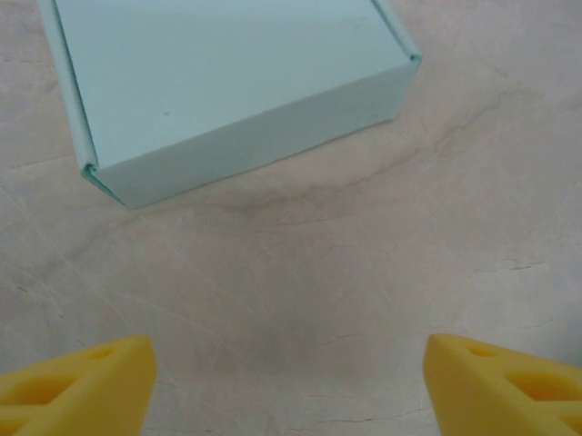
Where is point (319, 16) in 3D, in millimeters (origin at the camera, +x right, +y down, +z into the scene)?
(16, -94, 164)

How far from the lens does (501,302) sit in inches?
6.52

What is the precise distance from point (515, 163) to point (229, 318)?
0.549 feet

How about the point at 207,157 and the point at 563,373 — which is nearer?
the point at 563,373

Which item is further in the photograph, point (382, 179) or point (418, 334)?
point (382, 179)

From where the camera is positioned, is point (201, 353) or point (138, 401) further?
point (201, 353)

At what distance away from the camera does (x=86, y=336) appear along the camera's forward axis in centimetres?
15.9

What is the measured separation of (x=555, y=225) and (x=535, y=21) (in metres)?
0.134

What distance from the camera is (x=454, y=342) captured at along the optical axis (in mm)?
82

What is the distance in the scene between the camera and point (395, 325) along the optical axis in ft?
0.531

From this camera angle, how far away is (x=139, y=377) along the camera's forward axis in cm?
8.5

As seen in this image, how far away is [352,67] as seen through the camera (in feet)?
0.510

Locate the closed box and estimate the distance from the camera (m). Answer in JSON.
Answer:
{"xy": [227, 82], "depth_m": 0.153}

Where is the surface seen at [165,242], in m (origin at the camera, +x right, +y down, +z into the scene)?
(-0.058, 0.012, 0.173)

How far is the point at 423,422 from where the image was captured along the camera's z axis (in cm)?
15.0

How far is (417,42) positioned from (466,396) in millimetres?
205

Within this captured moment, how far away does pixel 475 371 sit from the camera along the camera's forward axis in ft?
0.230

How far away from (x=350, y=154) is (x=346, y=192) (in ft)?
0.071
